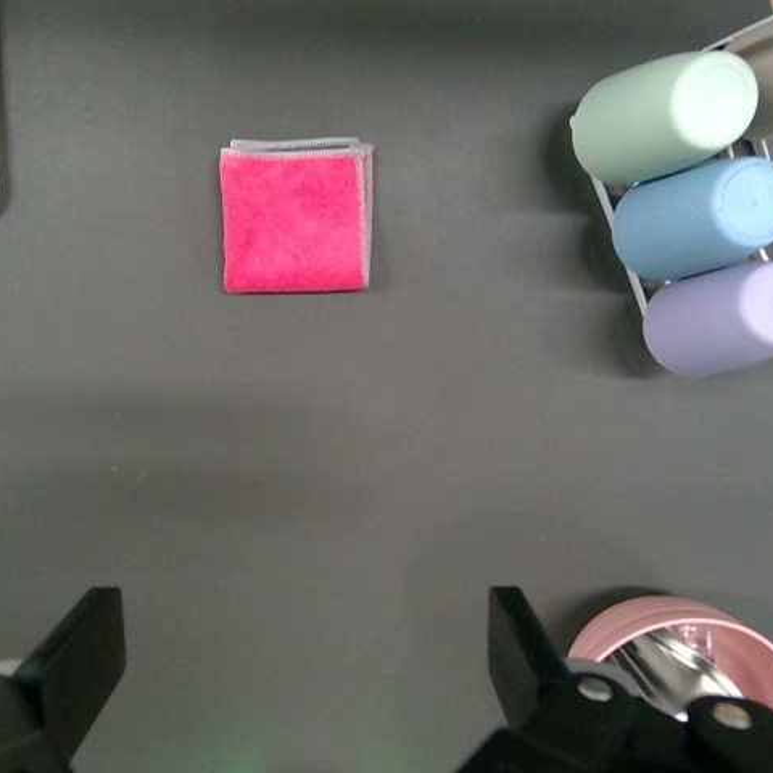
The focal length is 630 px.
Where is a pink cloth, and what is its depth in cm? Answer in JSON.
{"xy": [295, 197], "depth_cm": 50.2}
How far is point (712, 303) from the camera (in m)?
0.405
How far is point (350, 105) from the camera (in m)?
0.502
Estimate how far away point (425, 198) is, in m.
0.518
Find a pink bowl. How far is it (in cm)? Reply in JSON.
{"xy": [757, 667], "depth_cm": 52.3}
